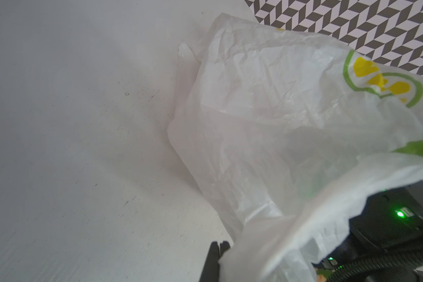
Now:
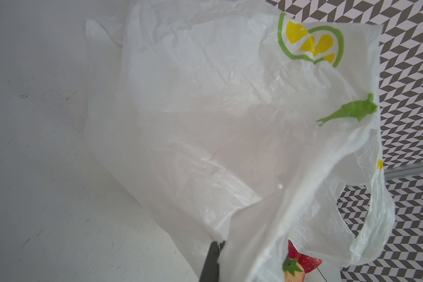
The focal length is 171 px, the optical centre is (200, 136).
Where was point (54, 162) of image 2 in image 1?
[143, 146]
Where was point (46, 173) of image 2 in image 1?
[139, 153]
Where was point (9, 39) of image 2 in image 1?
[119, 50]
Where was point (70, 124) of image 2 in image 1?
[153, 117]
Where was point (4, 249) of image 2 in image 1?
[115, 203]
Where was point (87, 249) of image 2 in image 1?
[162, 216]
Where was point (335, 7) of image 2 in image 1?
[413, 9]
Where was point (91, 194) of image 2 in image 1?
[166, 174]
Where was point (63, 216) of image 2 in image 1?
[148, 187]
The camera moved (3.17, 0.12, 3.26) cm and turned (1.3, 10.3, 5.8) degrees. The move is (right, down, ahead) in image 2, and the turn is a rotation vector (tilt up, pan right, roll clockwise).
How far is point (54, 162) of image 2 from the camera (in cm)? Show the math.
Same point in image 1: (143, 146)
Lens distortion: small
Corrected for the turn = (143, 146) rotated by (-1.3, -10.3, -5.8) degrees = (108, 159)
Shift in x = 108 - 54 = 54 px
Pixels from centre = 108 - 200 = -92 px
Depth = (focal length × move right - pixels from centre × move ahead) / shift = (171 × 3.17 - (-92) × 3.26) / 54 = (542.07 - (-299.92)) / 54 = 841.99 / 54 = 15.6 cm
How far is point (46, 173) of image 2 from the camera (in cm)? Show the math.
Same point in image 1: (139, 153)
Lens distortion: small
Corrected for the turn = (139, 153) rotated by (-1.3, -10.3, -5.8) degrees = (104, 167)
Shift in x = 104 - 46 = 58 px
Pixels from centre = 104 - 200 = -96 px
Depth = (focal length × move right - pixels from centre × move ahead) / shift = (171 × 3.17 - (-96) × 3.26) / 58 = (542.07 - (-312.96)) / 58 = 855.03 / 58 = 14.7 cm
